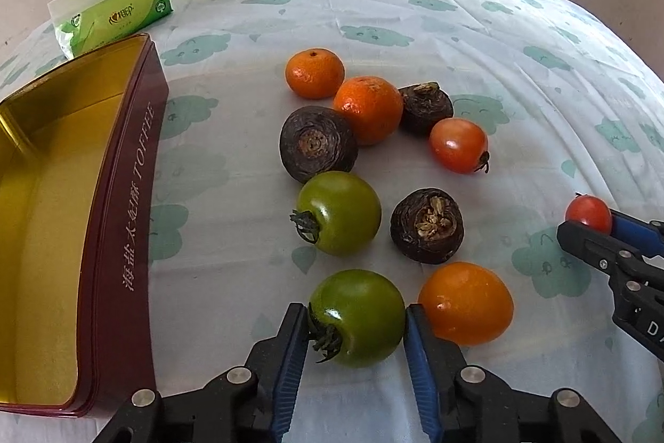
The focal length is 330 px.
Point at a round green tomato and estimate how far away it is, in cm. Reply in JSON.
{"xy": [359, 317], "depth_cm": 10.8}
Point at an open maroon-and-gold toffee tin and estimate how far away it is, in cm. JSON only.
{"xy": [135, 208], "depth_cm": 13.5}
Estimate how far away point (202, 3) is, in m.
0.295
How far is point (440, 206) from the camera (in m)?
0.144
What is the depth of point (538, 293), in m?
0.151
